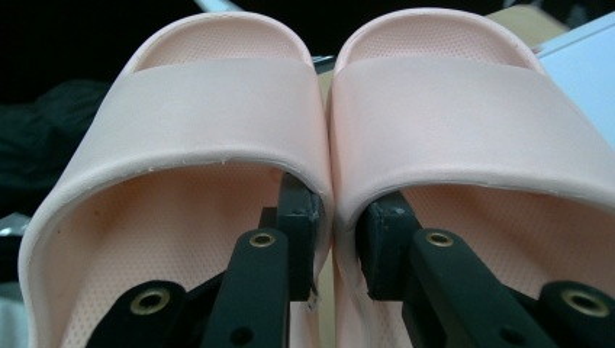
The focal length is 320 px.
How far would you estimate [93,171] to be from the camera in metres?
0.08

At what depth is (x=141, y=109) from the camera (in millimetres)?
94

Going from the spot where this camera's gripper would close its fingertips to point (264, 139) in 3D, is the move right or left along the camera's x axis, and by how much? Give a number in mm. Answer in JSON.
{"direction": "left", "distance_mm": 20}

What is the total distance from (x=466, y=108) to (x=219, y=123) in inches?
2.72

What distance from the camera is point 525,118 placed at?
3.34 inches

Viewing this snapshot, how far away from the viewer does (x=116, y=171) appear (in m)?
0.08

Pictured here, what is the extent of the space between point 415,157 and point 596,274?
0.263ft

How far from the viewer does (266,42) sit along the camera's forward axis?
0.17 meters

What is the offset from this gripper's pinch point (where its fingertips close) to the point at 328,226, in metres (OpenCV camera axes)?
(-0.003, 0.007, -0.022)

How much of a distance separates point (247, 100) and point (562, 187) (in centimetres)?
8.4

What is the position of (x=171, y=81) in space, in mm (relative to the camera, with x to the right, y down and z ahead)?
(-44, -31, 103)

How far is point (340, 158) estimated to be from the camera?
9.7cm

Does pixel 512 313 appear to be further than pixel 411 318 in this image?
No

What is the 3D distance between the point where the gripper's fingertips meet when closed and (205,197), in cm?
8.4

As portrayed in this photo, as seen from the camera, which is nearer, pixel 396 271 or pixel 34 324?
pixel 396 271

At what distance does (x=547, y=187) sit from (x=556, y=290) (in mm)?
24

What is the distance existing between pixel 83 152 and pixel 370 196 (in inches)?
3.17

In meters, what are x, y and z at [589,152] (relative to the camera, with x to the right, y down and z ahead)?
(0.072, -0.006, 0.079)

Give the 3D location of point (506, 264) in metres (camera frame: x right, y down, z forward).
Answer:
(0.082, 0.037, 0.127)

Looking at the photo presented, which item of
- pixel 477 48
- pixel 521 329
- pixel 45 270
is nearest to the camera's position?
pixel 521 329

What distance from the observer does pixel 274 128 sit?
0.09 m

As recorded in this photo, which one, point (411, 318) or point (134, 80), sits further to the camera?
point (134, 80)

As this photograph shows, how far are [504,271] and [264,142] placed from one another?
0.11 m

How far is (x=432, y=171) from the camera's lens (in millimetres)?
74

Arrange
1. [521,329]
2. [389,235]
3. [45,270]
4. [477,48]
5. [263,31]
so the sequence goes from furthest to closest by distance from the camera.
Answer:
[263,31] > [477,48] > [45,270] > [389,235] > [521,329]

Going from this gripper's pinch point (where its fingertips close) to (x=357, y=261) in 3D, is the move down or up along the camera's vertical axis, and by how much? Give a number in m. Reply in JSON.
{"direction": "down", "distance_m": 0.017}

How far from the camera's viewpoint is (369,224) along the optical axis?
78mm
